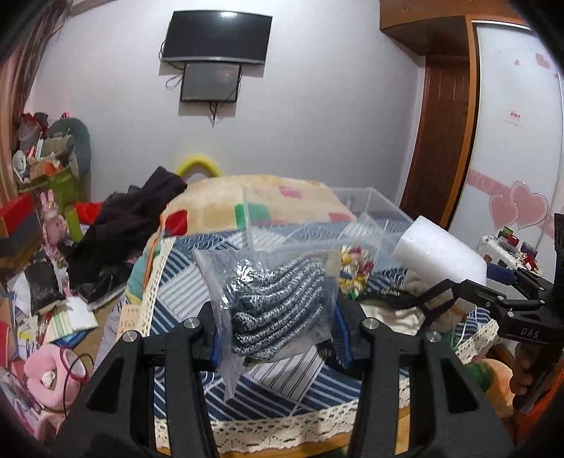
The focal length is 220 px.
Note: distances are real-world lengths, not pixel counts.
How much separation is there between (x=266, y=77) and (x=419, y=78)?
1729 mm

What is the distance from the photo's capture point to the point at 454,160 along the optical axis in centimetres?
146.9

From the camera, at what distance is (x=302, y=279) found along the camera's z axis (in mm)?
98

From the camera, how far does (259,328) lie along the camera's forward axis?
8.1 cm

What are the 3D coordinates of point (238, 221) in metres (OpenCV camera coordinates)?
(-0.126, -0.016, 0.611)

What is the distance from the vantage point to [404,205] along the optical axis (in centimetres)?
215.6

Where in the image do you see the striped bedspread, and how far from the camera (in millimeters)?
[282, 384], 164 millimeters

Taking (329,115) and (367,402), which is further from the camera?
(329,115)

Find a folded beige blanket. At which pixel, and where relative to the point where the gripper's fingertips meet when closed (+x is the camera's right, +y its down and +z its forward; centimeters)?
[268, 197], offset (-2.4, -8.6, 24.3)

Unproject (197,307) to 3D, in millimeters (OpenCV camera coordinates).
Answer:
(-102, 96, 236)

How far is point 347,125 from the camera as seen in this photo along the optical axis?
1.672 meters

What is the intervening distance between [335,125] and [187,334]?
6.140ft

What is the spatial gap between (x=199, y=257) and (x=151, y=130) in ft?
5.192

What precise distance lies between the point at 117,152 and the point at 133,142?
0.155 meters

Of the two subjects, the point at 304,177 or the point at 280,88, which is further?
the point at 304,177

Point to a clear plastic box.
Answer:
(367, 208)

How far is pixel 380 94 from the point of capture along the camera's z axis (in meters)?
1.603

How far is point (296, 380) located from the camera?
0.557ft

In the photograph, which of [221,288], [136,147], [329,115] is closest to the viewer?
[221,288]

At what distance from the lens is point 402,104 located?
1719 millimetres
